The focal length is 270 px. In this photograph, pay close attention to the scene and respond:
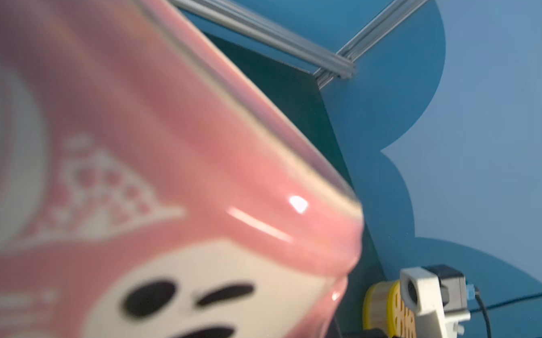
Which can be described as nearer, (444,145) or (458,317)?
(458,317)

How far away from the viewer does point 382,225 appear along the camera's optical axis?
0.649 metres

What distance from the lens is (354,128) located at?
2.292 feet

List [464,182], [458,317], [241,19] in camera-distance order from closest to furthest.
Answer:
1. [458,317]
2. [241,19]
3. [464,182]

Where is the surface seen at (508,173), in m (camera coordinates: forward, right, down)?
(0.471, 0.459, 0.009)

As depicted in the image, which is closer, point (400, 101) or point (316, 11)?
point (316, 11)

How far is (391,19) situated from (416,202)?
0.403 m

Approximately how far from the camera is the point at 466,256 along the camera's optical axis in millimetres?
530

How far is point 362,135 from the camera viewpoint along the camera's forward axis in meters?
0.683

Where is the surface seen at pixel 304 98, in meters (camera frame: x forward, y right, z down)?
(0.656, 0.085, -0.159)

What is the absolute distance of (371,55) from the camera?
657 millimetres

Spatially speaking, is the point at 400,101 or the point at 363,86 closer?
the point at 400,101

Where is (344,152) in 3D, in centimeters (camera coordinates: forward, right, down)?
(72.1, 20.4, -4.1)

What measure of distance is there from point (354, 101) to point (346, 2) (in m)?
0.226

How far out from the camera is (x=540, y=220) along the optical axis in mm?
441

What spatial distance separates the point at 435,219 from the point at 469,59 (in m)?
0.326

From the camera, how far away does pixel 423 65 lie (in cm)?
57.1

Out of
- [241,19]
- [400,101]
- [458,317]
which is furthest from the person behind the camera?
[400,101]

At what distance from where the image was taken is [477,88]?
500 millimetres

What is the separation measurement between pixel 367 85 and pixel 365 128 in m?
0.103

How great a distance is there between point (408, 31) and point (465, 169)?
1.048ft

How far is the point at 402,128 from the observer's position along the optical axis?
611 mm

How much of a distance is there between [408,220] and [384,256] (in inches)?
4.24
